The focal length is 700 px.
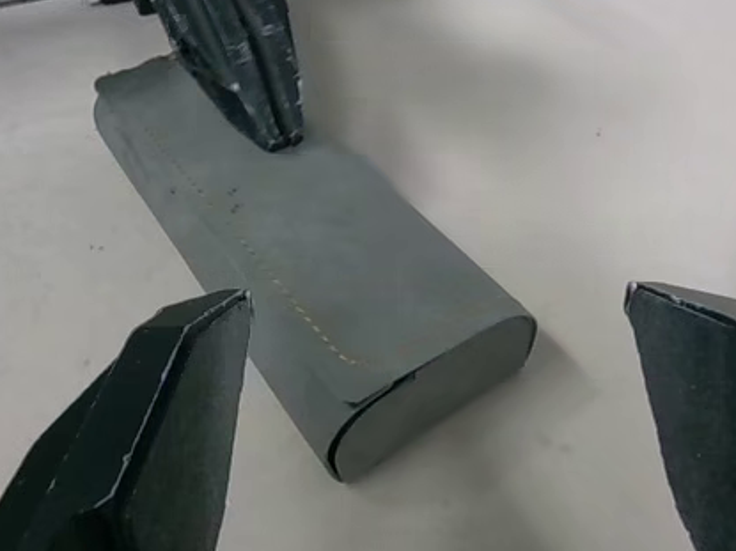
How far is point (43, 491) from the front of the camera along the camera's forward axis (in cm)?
6.2

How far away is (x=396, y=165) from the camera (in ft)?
0.713

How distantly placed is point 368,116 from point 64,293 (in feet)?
0.362

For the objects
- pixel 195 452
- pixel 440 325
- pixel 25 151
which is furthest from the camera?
pixel 25 151

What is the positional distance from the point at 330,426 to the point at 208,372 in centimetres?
5.2

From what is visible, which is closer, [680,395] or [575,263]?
[680,395]

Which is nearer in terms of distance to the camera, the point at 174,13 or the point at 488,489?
the point at 488,489

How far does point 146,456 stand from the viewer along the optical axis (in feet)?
0.214

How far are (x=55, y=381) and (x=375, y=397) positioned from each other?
0.283 feet

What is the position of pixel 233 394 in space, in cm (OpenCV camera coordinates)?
(-1.9, 1.7, 10.1)

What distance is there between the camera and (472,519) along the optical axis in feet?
0.480

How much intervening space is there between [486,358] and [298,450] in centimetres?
4.7

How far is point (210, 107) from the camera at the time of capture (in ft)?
0.633

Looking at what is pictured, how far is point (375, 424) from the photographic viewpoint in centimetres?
13.6

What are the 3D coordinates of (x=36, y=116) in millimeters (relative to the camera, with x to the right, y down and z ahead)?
(-117, -56, 240)

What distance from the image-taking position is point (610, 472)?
0.152 meters

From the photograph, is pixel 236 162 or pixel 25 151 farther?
pixel 25 151

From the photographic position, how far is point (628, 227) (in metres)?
0.198

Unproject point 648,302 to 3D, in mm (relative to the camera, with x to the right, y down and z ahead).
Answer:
(40, 4, 101)

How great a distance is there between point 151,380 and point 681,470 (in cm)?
6.6

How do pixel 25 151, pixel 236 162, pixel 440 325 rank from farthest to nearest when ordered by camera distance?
1. pixel 25 151
2. pixel 236 162
3. pixel 440 325

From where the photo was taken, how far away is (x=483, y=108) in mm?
237
